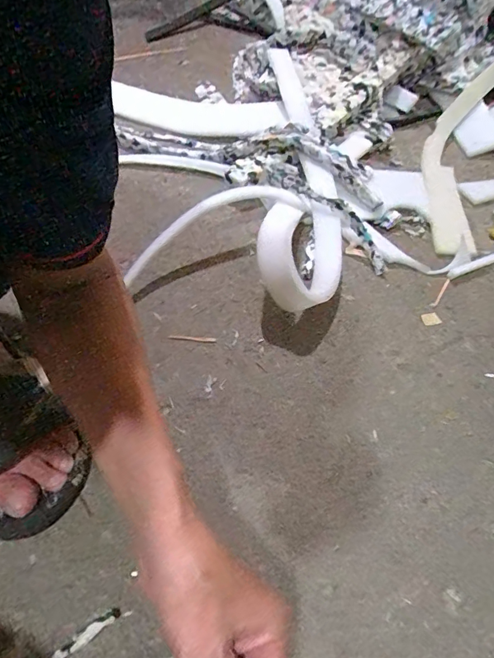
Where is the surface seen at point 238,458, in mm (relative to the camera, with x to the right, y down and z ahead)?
(-8, 130, 434)

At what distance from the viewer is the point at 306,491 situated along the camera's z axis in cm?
41.5

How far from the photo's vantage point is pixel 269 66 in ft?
2.729

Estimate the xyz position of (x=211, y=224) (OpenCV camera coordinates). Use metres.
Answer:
(-0.051, -0.151, 0.661)

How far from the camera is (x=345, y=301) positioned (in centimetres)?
56.1

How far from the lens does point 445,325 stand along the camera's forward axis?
535 mm

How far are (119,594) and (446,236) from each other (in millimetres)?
575

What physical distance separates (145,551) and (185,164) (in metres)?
0.620

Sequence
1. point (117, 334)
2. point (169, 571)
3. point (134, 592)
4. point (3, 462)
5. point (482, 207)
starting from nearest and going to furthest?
point (169, 571)
point (117, 334)
point (134, 592)
point (3, 462)
point (482, 207)

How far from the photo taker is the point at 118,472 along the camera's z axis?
0.296m

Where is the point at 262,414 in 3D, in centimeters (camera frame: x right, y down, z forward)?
(1.7, 9.2, 46.8)

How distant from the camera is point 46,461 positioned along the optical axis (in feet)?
1.341

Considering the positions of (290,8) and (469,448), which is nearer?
(469,448)

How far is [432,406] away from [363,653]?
24.7 cm

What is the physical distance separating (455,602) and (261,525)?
17.6 centimetres

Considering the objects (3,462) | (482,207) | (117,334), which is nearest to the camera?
(117,334)

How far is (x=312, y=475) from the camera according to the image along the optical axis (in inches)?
16.73

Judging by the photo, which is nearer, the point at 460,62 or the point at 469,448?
the point at 469,448

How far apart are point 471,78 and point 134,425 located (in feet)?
2.784

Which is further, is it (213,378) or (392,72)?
(392,72)

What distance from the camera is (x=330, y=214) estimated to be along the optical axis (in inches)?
23.60

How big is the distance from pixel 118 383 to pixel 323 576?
0.239 meters

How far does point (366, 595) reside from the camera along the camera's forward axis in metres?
0.354
